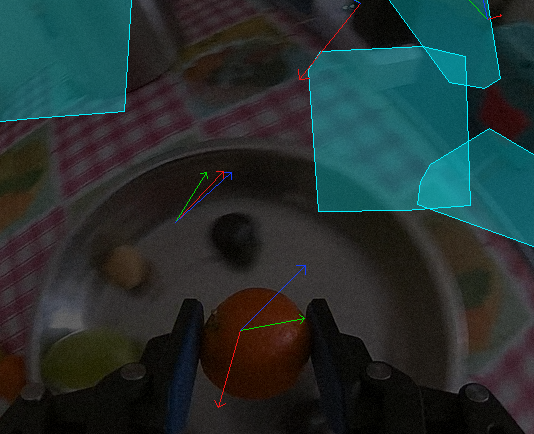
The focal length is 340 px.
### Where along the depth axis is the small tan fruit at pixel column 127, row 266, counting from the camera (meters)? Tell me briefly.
The small tan fruit at pixel column 127, row 266 sits about 0.18 m away.

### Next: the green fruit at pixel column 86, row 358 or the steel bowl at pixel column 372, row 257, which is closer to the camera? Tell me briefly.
The green fruit, I think.

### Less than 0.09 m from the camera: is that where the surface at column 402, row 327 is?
No

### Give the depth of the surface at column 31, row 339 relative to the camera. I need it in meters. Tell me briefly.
Looks like 0.15 m.

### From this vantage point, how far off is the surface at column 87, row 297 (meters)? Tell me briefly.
0.19 m, roughly.

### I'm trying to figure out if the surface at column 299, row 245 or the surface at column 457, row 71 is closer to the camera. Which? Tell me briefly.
The surface at column 299, row 245 is closest.

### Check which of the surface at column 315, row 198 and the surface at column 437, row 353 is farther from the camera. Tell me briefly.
The surface at column 315, row 198 is the more distant one.

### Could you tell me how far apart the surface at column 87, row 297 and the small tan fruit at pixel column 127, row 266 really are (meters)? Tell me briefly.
Straight line: 0.04 m.

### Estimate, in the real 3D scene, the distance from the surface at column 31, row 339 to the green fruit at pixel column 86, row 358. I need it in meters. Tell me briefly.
0.05 m

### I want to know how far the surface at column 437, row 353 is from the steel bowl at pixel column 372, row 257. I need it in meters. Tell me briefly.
I get 0.07 m.

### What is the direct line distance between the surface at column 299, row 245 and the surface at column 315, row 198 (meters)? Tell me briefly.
About 0.03 m apart.

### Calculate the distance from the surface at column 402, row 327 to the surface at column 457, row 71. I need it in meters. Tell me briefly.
Best guess: 0.24 m.

